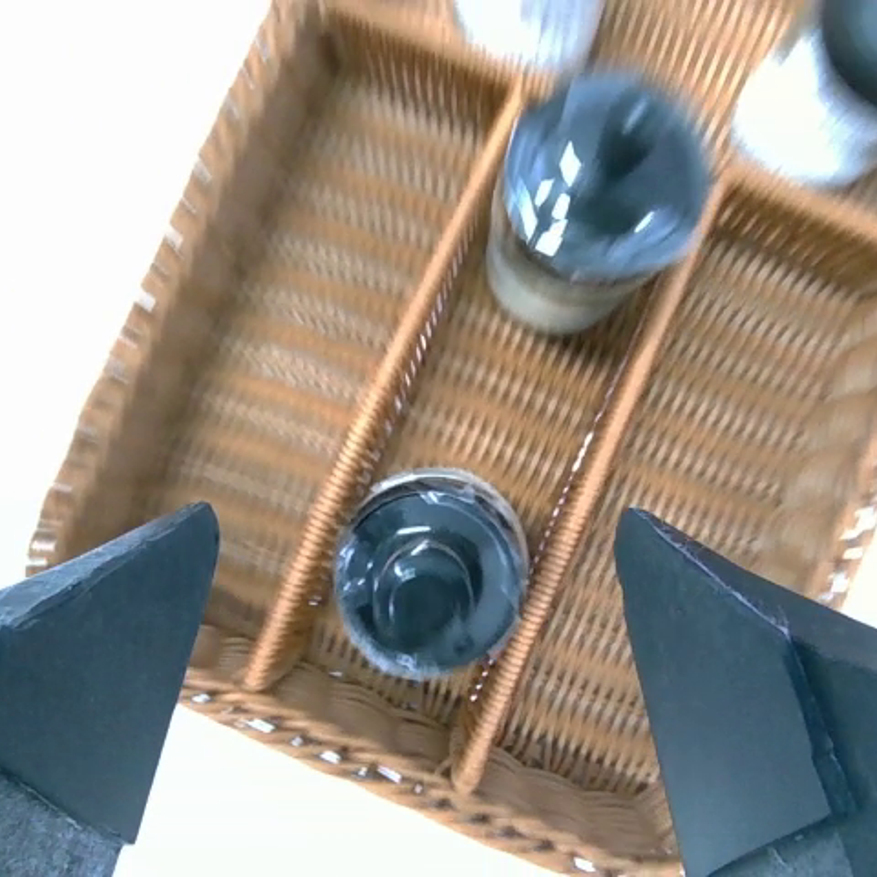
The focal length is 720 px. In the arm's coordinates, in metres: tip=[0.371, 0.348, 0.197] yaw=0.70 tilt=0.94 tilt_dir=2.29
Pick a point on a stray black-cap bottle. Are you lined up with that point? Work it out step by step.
Stray black-cap bottle: pixel (433, 558)
Spot straight below the gripper: (429, 511)
Gap right in the image ≈ 0.002 m
Gap up in the image ≈ -0.012 m
Image right, in the arm's axes = (cos(yaw), sin(yaw)) = (cos(0.70), sin(0.70)) = (0.765, 0.644)
Image up, in the arm's axes = (-sin(yaw), cos(yaw)) = (-0.644, 0.765)
Move = gap right · image right + gap up · image up = 0.002 · (0.765, 0.644) + (-0.012) · (-0.644, 0.765) = (0.009, -0.008) m
Target = tip + move = (0.371, 0.348) + (0.009, -0.008) = (0.380, 0.340) m
Distance to move = √(0.009² + (-0.008)²) = 0.012 m
Lined up (within 0.02 m)? 0.012 < 0.02, so yes
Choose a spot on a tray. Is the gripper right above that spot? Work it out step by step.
Tray: pixel (316, 346)
Spot straight below the gripper: (429, 511)
Gap right in the image ≈ -0.056 m
Gap up in the image ≈ 0.069 m
Image right, in the arm's axes = (cos(yaw), sin(yaw)) = (cos(0.70), sin(0.70)) = (0.765, 0.644)
Image up, in the arm's axes = (-sin(yaw), cos(yaw)) = (-0.644, 0.765)
Move = gap right · image right + gap up · image up = -0.056 · (0.765, 0.644) + 0.069 · (-0.644, 0.765) = (-0.087, 0.017) m
Target = tip + move = (0.371, 0.348) + (-0.087, 0.017) = (0.284, 0.365) m
Distance to move = √((-0.087)² + 0.017²) = 0.089 m
Lined up (within 0.02 m)? 0.089 ≥ 0.02, so no
